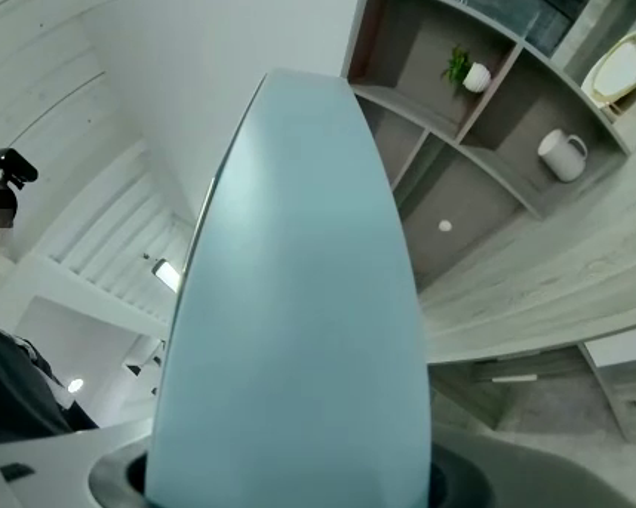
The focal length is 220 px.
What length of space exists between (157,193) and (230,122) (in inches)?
63.91

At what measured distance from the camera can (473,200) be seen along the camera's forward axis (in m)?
0.702

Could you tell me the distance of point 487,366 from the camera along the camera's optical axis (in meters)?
0.829

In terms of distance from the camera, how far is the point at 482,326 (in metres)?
0.488

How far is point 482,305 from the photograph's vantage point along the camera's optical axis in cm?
54.4

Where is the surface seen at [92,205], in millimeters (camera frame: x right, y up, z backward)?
(-1818, 517, -1343)

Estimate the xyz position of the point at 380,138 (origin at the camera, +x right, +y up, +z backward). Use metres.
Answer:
(0.205, 0.377, -0.721)

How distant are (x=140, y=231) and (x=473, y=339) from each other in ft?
9.057

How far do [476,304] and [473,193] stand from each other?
0.354 metres

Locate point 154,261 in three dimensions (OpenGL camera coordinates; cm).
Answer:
(-201.6, -1.6, -237.5)

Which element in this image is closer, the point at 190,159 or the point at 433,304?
the point at 433,304

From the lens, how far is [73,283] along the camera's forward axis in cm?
125.7

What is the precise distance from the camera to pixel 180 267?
2916 millimetres

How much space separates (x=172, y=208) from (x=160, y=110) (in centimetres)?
137.8

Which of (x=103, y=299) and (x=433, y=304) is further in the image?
(x=103, y=299)

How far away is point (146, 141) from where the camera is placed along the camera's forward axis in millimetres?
1421

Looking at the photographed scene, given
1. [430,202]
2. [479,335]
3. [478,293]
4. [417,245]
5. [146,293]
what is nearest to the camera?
[479,335]

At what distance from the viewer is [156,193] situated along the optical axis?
1.985 metres

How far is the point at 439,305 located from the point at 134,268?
2.872m

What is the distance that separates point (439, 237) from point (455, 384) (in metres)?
0.660

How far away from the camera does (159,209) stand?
212.1 centimetres

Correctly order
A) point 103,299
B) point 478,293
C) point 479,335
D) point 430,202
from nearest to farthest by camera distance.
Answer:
point 479,335
point 478,293
point 430,202
point 103,299

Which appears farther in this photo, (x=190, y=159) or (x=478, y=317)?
(x=190, y=159)
